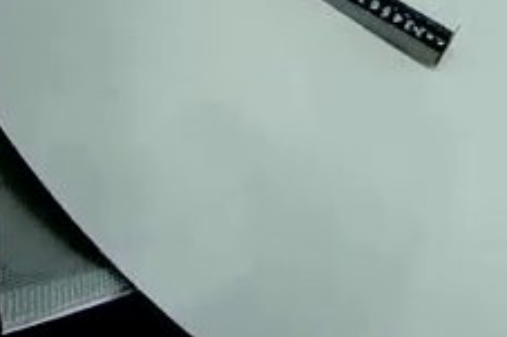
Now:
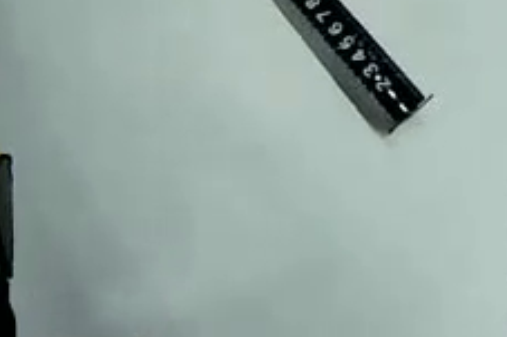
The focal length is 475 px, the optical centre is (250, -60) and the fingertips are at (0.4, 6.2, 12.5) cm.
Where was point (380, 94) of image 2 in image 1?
[422, 39]
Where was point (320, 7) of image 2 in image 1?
out of view
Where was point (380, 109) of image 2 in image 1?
[426, 48]
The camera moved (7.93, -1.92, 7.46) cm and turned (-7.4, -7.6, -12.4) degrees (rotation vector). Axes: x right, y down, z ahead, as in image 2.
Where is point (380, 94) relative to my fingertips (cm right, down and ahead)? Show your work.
Same point in image 1: (422, 39)
Lens distortion: large, but it has little effect on this depth
Corrected for the turn = (422, 39) rotated by (7.4, 7.6, 12.4) degrees = (472, 23)
Shift in x = 472 - 380 = 92 px
Pixels from centre = 472 - 250 = 222 px
Depth = (focal length * move right - pixels from centre * move ahead) / shift = (475 * 7.93 - 222 * 7.46) / 92 = (3766.75 - 1656.12) / 92 = 2110.63 / 92 = 22.9 cm
Right of the camera ≈ 6.7 cm
Down from the camera ≈ 8.0 cm
Offset = (right, down, depth) - fingertips = (6.7, 8.0, 22.9) - (0.4, 6.2, 12.5) = (6.3, 1.8, 10.4) cm
If I closed now, would that point be between the fingertips? no
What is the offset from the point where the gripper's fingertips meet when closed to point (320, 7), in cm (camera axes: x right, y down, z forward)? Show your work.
Same point in image 1: out of view, so can't triangulate
Depth ≈ 25.3 cm
Right of the camera = (x - centre x) * depth / focal length = (320 - 250) * 25.3 / 475 = 3.7 cm
Down from the camera = (y - centre y) * depth / focal length = (7 - (-60)) * 25.3 / 475 = 3.6 cm
Offset = (right, down, depth) - fingertips = (3.7, 3.6, 25.3) - (0.4, 6.2, 12.5) = (3.3, -2.6, 12.8) cm
If I closed now, would that point be between the fingertips? no
